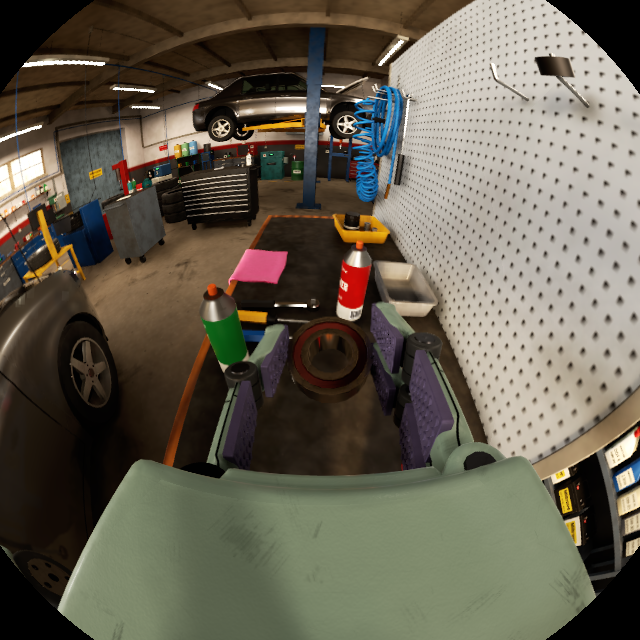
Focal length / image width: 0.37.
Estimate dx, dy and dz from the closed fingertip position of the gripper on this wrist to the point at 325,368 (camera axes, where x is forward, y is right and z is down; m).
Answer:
(0.351, 0.006, 0.083)

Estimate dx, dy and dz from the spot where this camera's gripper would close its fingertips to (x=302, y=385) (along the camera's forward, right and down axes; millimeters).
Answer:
(-1, -15, 19)

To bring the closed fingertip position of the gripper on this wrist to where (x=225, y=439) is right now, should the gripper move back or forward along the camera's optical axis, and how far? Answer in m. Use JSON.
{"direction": "back", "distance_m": 0.069}

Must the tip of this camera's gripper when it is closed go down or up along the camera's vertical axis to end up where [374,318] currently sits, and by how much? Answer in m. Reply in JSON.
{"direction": "up", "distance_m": 0.018}

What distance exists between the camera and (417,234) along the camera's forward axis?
74.6cm

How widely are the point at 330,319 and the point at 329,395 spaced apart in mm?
49

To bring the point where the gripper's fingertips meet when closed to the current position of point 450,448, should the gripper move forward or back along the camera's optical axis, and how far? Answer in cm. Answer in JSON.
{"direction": "back", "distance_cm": 8.5}

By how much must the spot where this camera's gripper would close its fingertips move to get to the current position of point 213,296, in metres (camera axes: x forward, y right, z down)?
(0.205, -0.168, -0.053)

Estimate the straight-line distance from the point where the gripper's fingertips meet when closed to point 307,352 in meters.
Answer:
0.017

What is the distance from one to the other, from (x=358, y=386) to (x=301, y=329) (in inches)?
1.97

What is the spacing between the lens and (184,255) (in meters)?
2.607

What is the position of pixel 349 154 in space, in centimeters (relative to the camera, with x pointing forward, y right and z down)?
(615.7, 93.3, -523.4)

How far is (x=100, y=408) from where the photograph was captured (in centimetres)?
90.3

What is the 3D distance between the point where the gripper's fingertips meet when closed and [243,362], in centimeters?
4.9

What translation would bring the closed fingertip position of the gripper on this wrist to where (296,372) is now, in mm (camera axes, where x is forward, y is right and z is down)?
(3, -19, 13)

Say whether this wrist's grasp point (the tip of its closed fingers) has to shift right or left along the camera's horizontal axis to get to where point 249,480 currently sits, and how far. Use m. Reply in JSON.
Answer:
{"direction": "left", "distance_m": 0.019}

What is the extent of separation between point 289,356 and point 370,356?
0.157 ft

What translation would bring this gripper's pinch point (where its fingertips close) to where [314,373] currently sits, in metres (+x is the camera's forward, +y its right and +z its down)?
(0.003, -0.009, 0.013)

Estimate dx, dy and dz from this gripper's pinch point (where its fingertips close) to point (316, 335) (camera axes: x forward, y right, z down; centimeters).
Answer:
(1.6, -0.8, -0.8)

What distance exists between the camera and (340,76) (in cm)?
457.4
